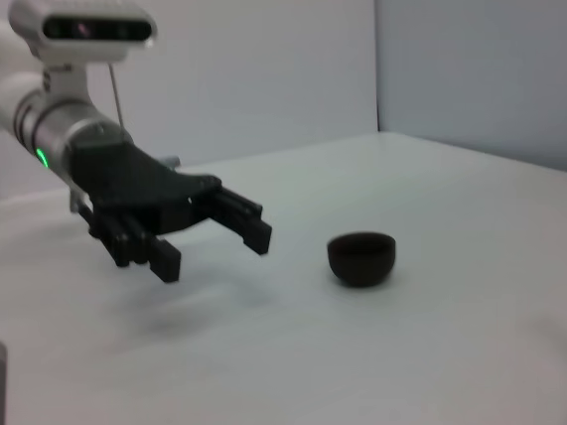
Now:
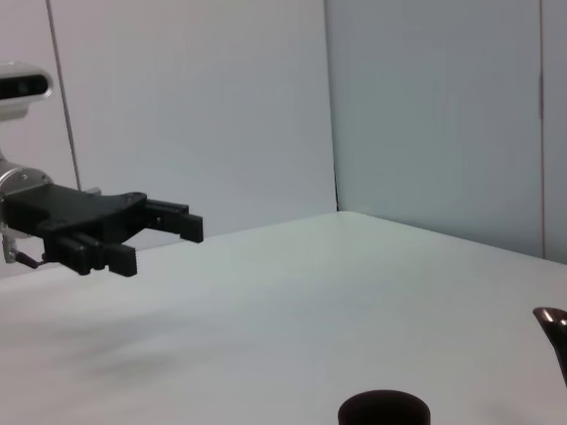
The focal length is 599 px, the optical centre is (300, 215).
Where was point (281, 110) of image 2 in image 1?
[322, 24]
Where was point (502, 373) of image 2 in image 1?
[549, 289]
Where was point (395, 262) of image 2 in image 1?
[438, 182]
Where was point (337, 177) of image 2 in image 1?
[379, 96]
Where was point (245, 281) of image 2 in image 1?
[284, 199]
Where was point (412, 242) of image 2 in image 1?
[456, 162]
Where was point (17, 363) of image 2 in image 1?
[63, 272]
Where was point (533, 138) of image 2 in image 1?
out of view
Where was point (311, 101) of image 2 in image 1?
[353, 14]
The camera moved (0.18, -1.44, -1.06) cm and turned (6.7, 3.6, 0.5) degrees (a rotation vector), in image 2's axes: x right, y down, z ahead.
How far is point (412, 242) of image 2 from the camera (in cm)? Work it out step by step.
Match in image 1: (456, 162)
Lens distortion: small
Corrected for the turn = (456, 162) rotated by (-6.7, -3.6, -0.5) degrees = (416, 231)
Disparity in y = 231 - 242 = -11 px
Pixels from centre = 231 - 215 = 16 px
Depth = (focal length * move down - pixels from centre * move ahead) / disparity = (599 * (-1.44) - 16 * (-1.06)) / (-11) = (-862.56 - (-16.96)) / (-11) = -845.6 / (-11) = 76.9 cm
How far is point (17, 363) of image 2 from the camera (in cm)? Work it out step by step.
Match in image 1: (63, 272)
Lens distortion: small
Corrected for the turn = (63, 272) rotated by (-6.7, -3.6, -0.5) degrees = (14, 349)
Disparity in y = 349 - 363 = -14 px
Pixels from centre = 349 - 215 = 134 px
Depth = (focal length * move down - pixels from centre * move ahead) / disparity = (599 * (-1.44) - 134 * (-1.06)) / (-14) = (-862.56 - (-142.04)) / (-14) = -720.52 / (-14) = 51.5 cm
